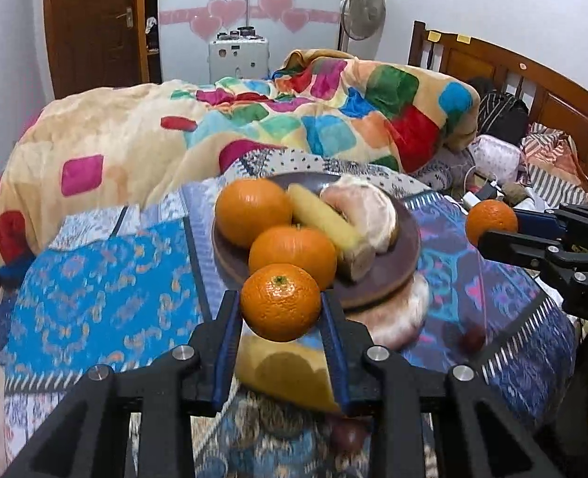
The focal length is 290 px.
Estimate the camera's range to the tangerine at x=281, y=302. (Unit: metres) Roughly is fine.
0.11m, roughly.
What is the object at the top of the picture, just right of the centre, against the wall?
An electric fan
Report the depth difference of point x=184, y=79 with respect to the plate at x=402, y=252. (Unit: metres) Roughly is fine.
Point x=184, y=79 sits 1.41m further back.
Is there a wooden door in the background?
Yes, there is a brown wooden door at the back of the room.
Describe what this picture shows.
A black gripper holds an orange fruit over a bed with patterned covers, where a dark plate holds more fruit and other food-like items, with a rumpled colourful blanket behind it.
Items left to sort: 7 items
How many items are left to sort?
7 items
